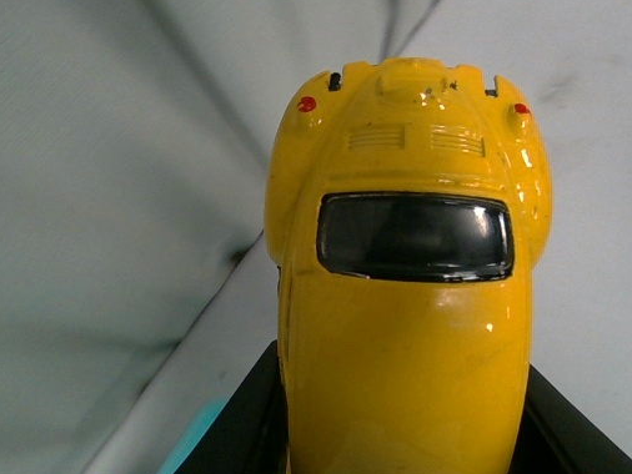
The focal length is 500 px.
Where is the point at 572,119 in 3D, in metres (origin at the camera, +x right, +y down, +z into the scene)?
(0.188, -0.086, 0.357)

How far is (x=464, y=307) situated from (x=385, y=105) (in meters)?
0.032

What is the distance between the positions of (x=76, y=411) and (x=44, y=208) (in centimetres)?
16.5

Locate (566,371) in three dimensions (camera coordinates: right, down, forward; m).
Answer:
(0.157, 0.084, 0.305)

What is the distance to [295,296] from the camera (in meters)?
0.071

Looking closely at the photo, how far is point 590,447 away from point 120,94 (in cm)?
19.5

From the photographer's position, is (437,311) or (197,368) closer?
(437,311)

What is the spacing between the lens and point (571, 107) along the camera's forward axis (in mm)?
360

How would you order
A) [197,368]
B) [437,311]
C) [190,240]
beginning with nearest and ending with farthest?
1. [437,311]
2. [190,240]
3. [197,368]

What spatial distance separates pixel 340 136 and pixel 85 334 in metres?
0.235

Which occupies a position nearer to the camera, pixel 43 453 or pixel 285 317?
pixel 285 317

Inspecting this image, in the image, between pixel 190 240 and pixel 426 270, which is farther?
pixel 190 240

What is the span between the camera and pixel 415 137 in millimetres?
71

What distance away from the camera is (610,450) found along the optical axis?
67mm

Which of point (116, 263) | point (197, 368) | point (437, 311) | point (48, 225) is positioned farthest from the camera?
point (197, 368)

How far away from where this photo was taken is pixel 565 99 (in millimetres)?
363

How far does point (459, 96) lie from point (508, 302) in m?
0.032

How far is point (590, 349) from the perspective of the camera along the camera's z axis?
1.002ft

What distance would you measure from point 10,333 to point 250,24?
0.562 feet

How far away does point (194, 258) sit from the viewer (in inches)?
12.47

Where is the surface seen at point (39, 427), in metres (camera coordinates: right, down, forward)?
(-0.154, 0.106, 0.280)

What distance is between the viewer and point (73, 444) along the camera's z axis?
0.323m

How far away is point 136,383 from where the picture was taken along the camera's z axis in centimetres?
35.1
